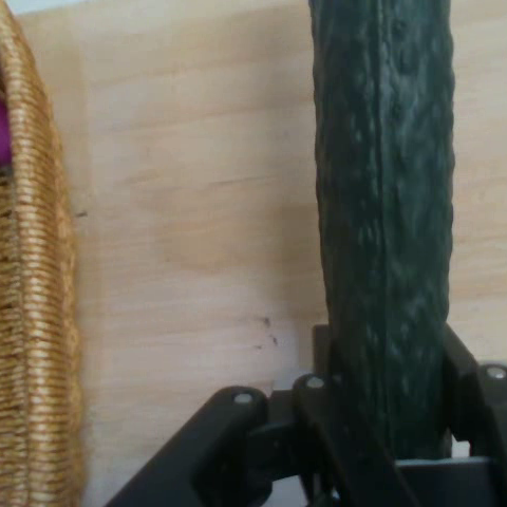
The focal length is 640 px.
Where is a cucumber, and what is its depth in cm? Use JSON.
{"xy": [383, 52], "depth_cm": 13.6}
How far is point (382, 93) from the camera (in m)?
0.138
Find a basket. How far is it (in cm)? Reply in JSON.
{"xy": [3, 393], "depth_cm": 27.0}
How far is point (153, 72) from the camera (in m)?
0.294
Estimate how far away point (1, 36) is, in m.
0.226
